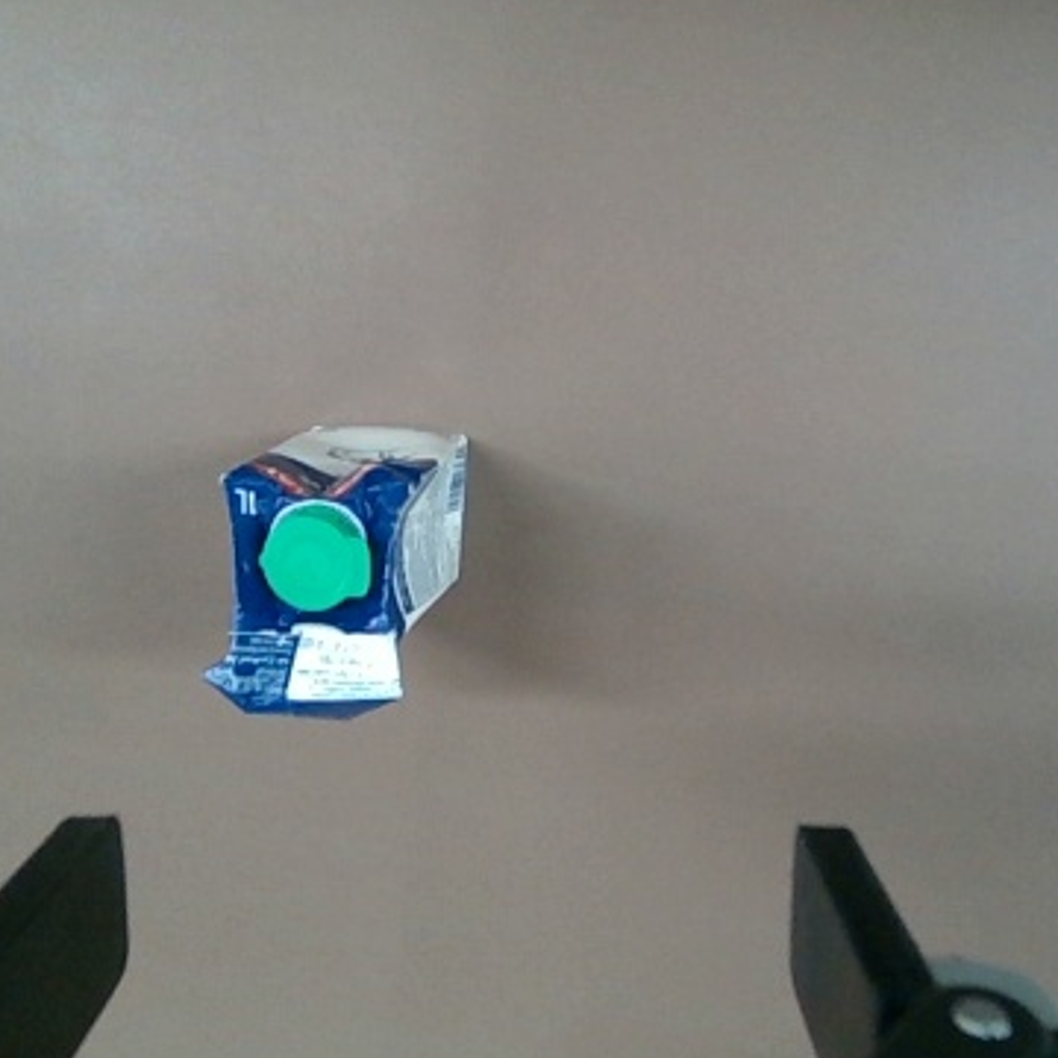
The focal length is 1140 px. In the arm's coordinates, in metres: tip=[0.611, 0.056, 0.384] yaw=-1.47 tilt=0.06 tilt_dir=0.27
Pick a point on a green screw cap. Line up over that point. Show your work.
Green screw cap: pixel (318, 565)
Where the gripper would land: (524, 522)
Gap right in the image ≈ -0.058 m
Gap up in the image ≈ 0.013 m, ignoring height (the point only appears below the landing spot because of the viewpoint)
Image right, in the arm's axes = (cos(yaw), sin(yaw)) = (cos(-1.47), sin(-1.47)) = (0.101, -0.995)
Image up, in the arm's axes = (-sin(yaw), cos(yaw)) = (0.995, 0.101)
Move = gap right × image right + gap up × image up = -0.058 × (0.101, -0.995) + 0.013 × (0.995, 0.101) = (0.007, 0.059) m
Goal = tip + move = (0.611, 0.056) + (0.007, 0.059) = (0.618, 0.115) m
Distance to move = √(0.007² + 0.059²) = 0.059 m
Lined up already (within 0.02 m)? 0.059 ≥ 0.02, so no
